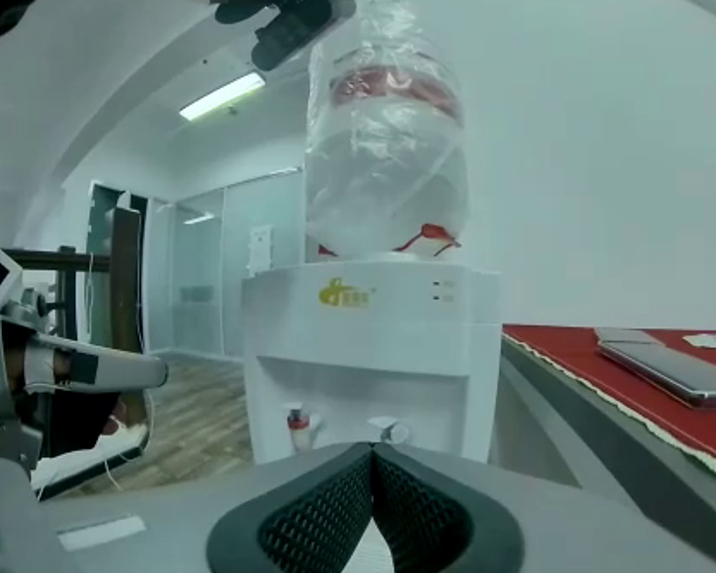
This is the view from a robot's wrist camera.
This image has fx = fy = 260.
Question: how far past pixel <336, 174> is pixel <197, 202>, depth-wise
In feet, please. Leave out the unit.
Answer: 10.1

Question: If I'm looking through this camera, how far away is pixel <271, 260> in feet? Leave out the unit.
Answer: 9.5

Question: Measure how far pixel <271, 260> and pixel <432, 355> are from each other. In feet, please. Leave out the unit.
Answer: 9.5

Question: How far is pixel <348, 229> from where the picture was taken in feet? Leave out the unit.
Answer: 1.1

